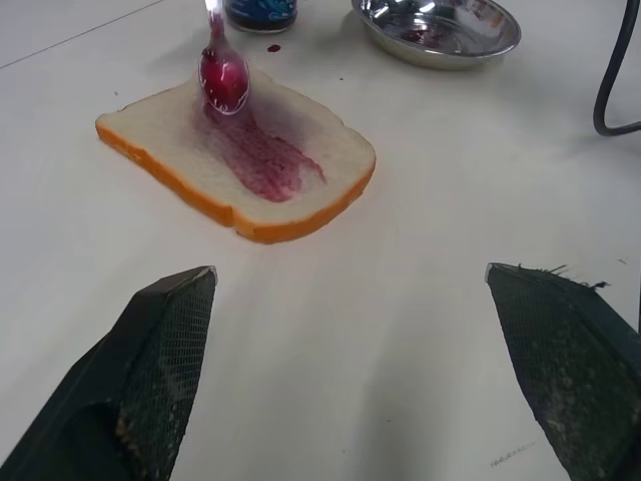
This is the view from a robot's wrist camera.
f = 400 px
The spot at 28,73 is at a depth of 24.6 centimeters.
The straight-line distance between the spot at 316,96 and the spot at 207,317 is 21.0 centimeters.
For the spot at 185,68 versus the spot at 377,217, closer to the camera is the spot at 377,217.
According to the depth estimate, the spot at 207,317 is 9.5 centimeters from the camera.
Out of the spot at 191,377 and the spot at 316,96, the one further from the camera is the spot at 316,96.
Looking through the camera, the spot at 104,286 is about 16.4 centimeters away.
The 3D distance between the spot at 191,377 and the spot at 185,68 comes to 24.7 centimeters.
